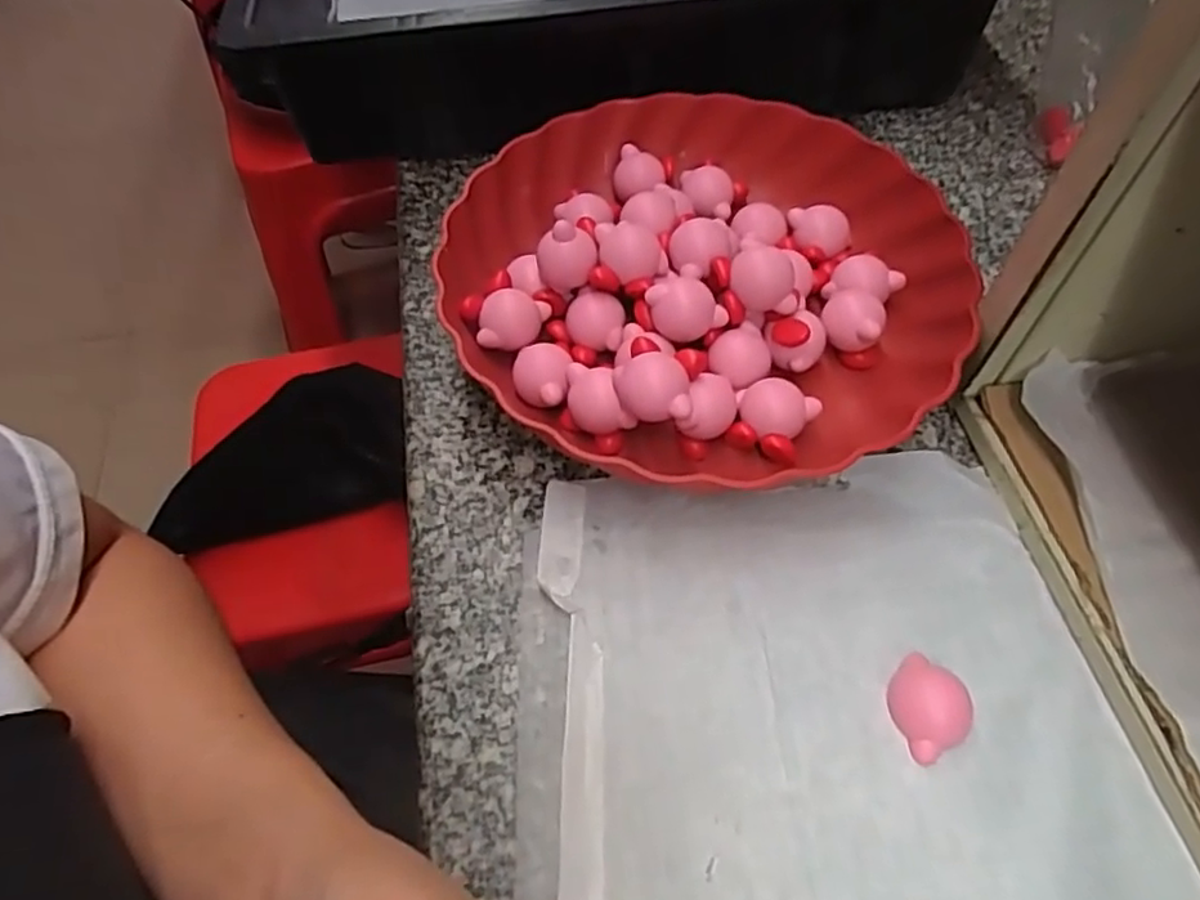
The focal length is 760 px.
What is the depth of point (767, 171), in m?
0.35
